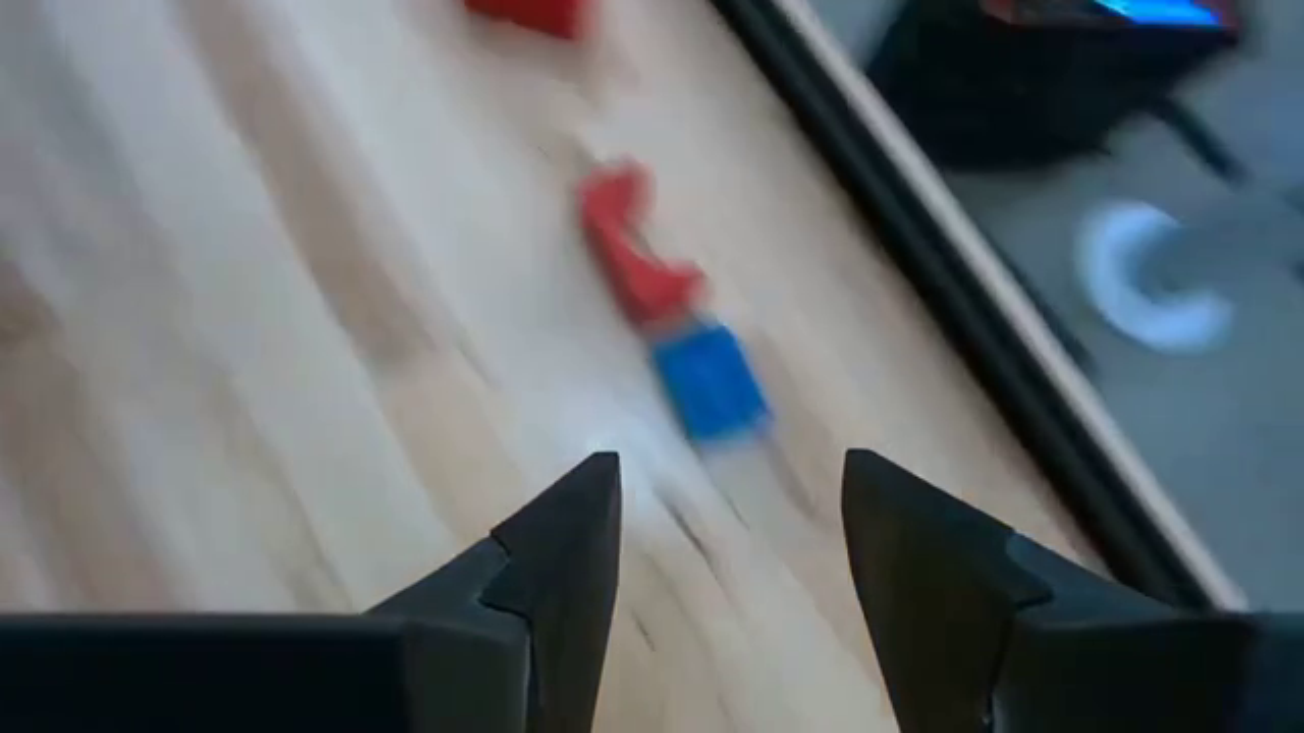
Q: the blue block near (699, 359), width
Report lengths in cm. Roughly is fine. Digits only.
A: 3
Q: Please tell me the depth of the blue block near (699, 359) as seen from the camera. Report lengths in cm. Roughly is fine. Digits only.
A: 26
